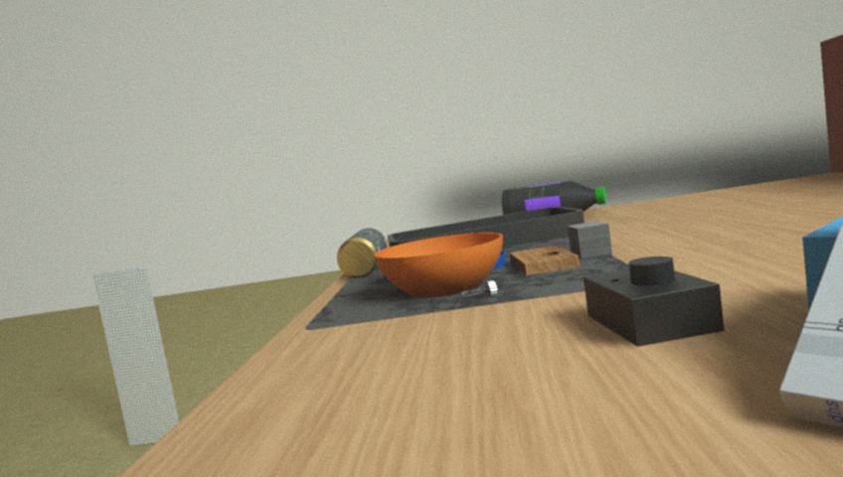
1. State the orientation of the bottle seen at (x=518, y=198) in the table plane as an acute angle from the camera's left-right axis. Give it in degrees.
25 deg
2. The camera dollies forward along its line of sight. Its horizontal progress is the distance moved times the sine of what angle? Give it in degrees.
84 deg
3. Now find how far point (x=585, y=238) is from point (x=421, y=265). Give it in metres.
0.21 m
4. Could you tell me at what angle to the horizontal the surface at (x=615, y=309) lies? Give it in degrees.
90 deg
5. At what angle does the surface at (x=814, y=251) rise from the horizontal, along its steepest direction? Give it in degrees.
90 deg
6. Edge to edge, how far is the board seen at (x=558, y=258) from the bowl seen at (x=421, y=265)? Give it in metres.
0.03 m
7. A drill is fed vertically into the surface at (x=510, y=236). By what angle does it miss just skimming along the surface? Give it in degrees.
0 deg
